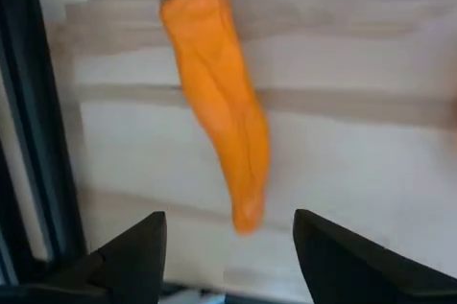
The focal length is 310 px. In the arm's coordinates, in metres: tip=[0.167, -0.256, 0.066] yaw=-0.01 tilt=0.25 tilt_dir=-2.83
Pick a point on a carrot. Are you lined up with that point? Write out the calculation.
Carrot: at (196, 14)
Spot straight below the gripper: (246, 163)
Error right in the picture: about -0.026 m
Error up in the picture: about 0.069 m
Picture right, in the arm's axes = (cos(yaw), sin(yaw)) = (cos(-0.01), sin(-0.01)) = (1.000, -0.010)
Picture up, in the arm's axes = (-sin(yaw), cos(yaw)) = (0.010, 1.000)
Move = error right * picture right + error up * picture up = -0.026 * (1.000, -0.010) + 0.069 * (0.010, 1.000) = (-0.025, 0.069) m
Goal = tip + move = (0.167, -0.256) + (-0.025, 0.069) = (0.142, -0.187) m
Length of the move = sqrt((-0.025)^2 + 0.069^2) = 0.073 m
Lined up (within 0.02 m)? 0.073 >= 0.02, so no
